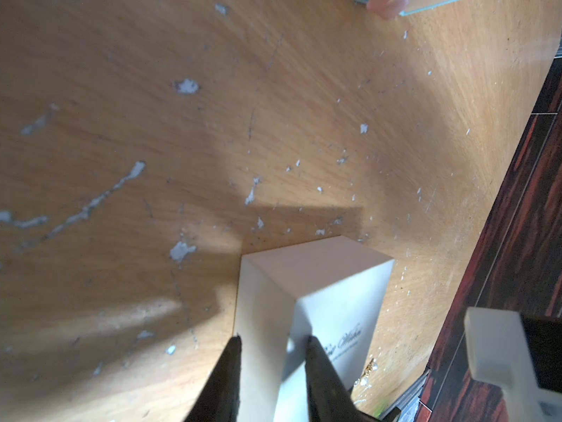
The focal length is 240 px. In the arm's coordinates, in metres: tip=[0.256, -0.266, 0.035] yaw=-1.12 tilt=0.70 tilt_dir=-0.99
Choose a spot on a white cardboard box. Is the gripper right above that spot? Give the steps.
White cardboard box: at (312, 287)
Spot straight below the gripper: (265, 345)
Error right in the picture ≈ 0.015 m
Error up in the picture ≈ 0.024 m
Picture right, in the arm's axes = (cos(yaw), sin(yaw)) = (cos(-1.12), sin(-1.12)) = (0.436, -0.900)
Picture up, in the arm's axes = (-sin(yaw), cos(yaw)) = (0.900, 0.436)
Move = error right · picture right + error up · picture up = 0.015 · (0.436, -0.900) + 0.024 · (0.900, 0.436) = (0.028, -0.003) m
Goal = tip + move = (0.256, -0.266) + (0.028, -0.003) = (0.284, -0.269) m
Distance to move = √(0.028² + (-0.003)²) = 0.028 m
Lined up (within 0.02 m)? 0.028 ≥ 0.02, so no
